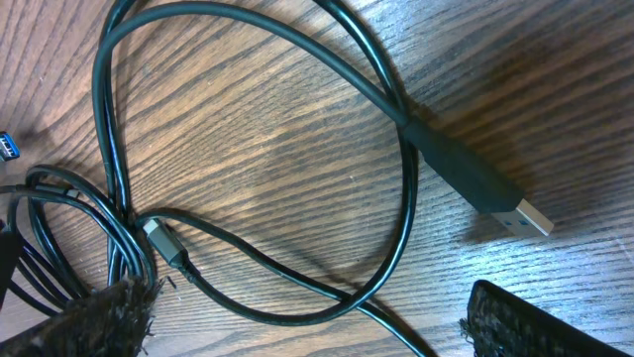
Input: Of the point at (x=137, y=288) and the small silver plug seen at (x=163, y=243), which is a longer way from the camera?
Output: the small silver plug seen at (x=163, y=243)
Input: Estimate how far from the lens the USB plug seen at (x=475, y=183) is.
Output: approx. 3.5 inches
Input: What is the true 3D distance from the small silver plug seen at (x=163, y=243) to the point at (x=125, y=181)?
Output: approx. 1.6 inches
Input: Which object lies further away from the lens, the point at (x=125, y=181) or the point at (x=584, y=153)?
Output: the point at (x=125, y=181)
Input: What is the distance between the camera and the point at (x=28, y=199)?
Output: approx. 9.0 inches
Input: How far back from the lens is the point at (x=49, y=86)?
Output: approx. 6.7 inches
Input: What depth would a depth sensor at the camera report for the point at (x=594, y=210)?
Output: approx. 3.6 inches
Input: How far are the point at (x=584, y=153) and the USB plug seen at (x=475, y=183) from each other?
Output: approx. 1.2 inches
